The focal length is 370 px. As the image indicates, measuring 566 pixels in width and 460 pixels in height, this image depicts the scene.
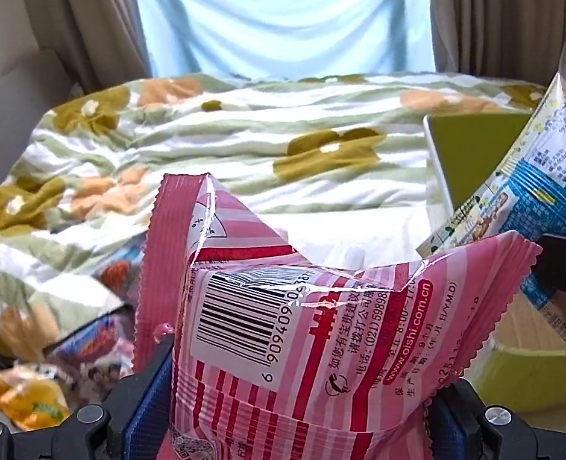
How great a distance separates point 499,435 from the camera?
6.0cm

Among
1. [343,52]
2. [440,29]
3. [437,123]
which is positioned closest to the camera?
[437,123]

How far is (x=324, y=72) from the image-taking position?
1.509 metres

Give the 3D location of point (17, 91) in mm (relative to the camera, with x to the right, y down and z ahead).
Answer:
(-1044, -555, 1107)

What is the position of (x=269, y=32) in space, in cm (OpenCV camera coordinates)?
(-6.2, -84.3, 142.6)

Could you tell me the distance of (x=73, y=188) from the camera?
37.43 inches

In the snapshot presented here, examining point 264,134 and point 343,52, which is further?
point 343,52

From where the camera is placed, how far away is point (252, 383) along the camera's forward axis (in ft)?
0.259

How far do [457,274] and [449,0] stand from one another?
140.9 centimetres

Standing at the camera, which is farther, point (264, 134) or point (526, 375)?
point (264, 134)

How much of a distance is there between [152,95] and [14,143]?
0.556 m

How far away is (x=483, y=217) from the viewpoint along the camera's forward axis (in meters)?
0.141

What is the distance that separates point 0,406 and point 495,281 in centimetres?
33.3

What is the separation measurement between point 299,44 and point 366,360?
5.246 feet

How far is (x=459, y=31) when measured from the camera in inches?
45.07

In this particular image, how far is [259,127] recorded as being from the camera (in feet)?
3.337

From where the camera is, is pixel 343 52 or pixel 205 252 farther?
pixel 343 52

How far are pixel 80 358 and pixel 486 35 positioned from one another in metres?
1.567

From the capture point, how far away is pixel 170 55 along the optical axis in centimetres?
152.6

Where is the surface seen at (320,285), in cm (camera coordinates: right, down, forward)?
(0.9, 1.2, 8.2)

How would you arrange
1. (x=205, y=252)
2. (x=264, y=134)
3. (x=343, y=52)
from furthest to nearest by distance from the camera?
1. (x=343, y=52)
2. (x=264, y=134)
3. (x=205, y=252)

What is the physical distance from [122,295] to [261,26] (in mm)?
1411

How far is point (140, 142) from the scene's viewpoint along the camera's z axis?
1121mm
